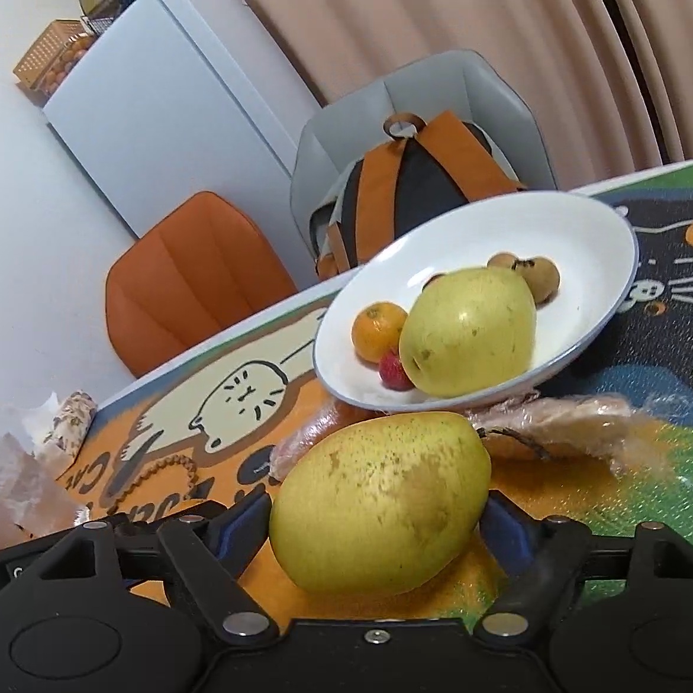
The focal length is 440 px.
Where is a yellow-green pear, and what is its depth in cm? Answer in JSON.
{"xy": [385, 500], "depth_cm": 11.4}
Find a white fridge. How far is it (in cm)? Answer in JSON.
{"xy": [184, 100], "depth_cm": 80.6}
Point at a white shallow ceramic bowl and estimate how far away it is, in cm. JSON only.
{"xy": [592, 244], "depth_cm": 23.4}
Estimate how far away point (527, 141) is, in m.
0.551
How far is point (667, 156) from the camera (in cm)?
110.8
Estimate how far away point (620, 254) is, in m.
0.200
